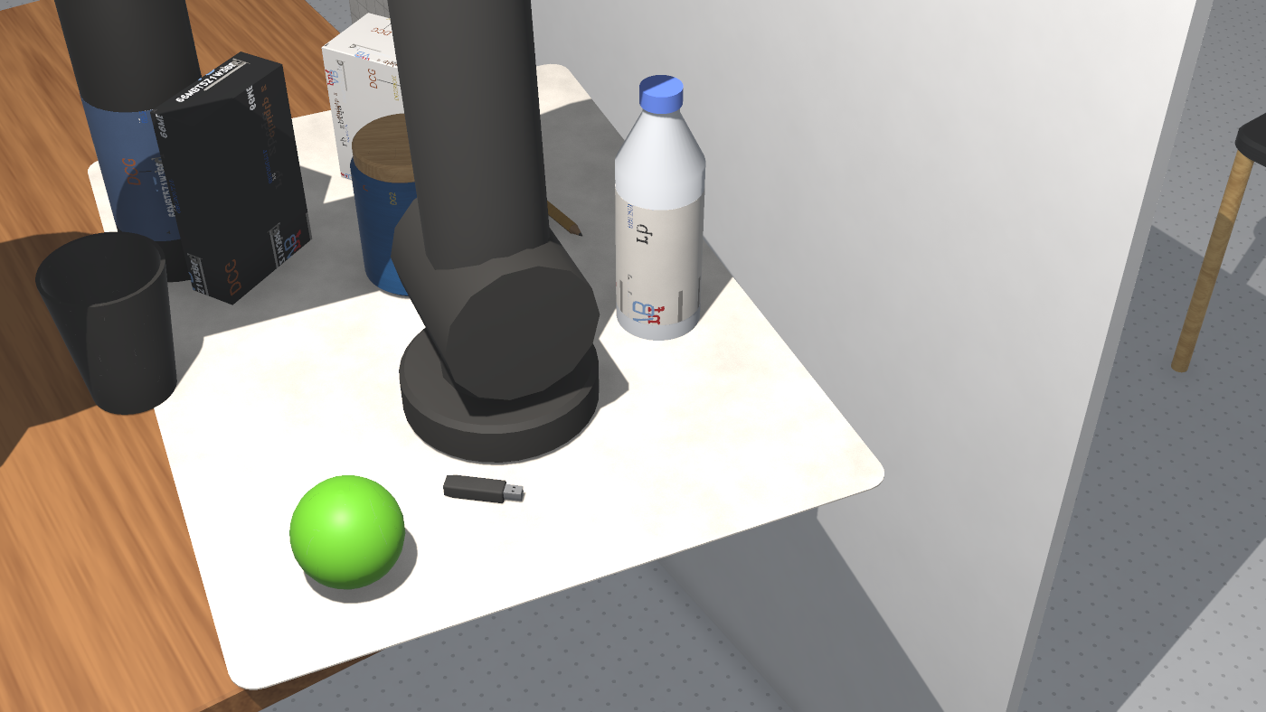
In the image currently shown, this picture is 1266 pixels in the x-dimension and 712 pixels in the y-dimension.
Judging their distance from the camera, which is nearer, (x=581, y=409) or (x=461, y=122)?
(x=461, y=122)

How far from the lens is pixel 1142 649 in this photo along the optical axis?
82.06 inches

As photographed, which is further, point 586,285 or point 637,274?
point 637,274

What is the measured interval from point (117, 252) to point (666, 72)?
2.547 feet

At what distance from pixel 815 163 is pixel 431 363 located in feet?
1.91

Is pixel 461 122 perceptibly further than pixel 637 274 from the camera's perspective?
No

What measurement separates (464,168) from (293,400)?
10.59 inches

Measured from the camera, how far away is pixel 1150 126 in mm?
1117

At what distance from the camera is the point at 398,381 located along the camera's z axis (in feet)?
3.59

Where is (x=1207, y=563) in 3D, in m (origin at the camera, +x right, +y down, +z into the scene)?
(0.845, 0.305, 2.205)

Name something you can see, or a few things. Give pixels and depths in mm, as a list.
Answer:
- bottle [659,218]: 1056 mm
- plug [481,489]: 995 mm

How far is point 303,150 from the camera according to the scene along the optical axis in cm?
132.8

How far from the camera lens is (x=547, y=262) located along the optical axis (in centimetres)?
95.3

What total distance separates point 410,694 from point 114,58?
118.1 cm

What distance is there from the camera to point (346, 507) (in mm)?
903

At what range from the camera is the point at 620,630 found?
211.0 centimetres

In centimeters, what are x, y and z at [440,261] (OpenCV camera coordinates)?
(-12.3, -6.1, 96.3)

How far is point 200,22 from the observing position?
1511mm
